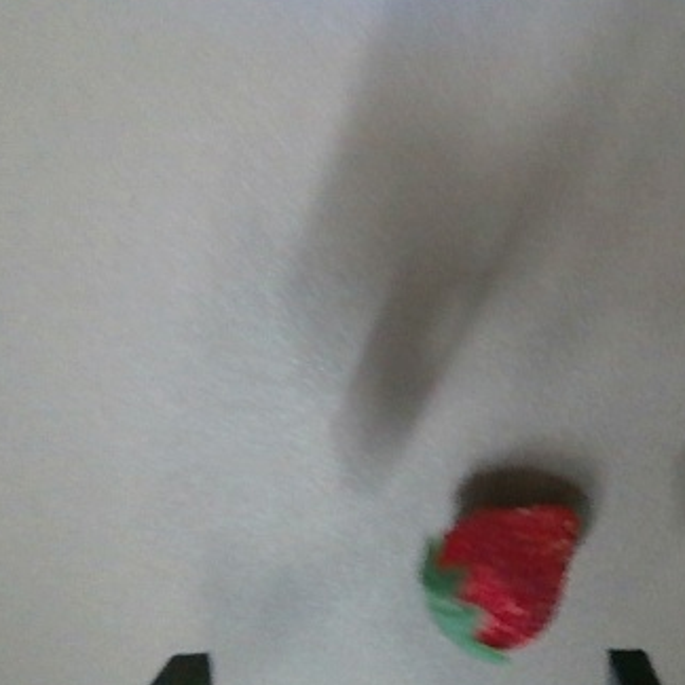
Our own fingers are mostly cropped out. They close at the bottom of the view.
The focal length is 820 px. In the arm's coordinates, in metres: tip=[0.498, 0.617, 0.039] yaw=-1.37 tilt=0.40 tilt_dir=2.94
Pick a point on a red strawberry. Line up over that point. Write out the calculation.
Red strawberry: at (493, 576)
Where the gripper would land: (423, 625)
Offset right in the picture ≈ 0.015 m
Offset up in the picture ≈ 0.015 m
Picture right, in the arm's axes = (cos(yaw), sin(yaw)) = (cos(-1.37), sin(-1.37)) = (0.199, -0.980)
Picture up, in the arm's axes = (-sin(yaw), cos(yaw)) = (0.980, 0.199)
Move = offset right * picture right + offset up * picture up = 0.015 * (0.199, -0.980) + 0.015 * (0.980, 0.199) = (0.018, -0.012) m
Goal = tip + move = (0.498, 0.617) + (0.018, -0.012) = (0.516, 0.605) m
Length of the move = sqrt(0.018^2 + (-0.012)^2) = 0.022 m
Lined up already (within 0.02 m)? 0.022 >= 0.02, so no
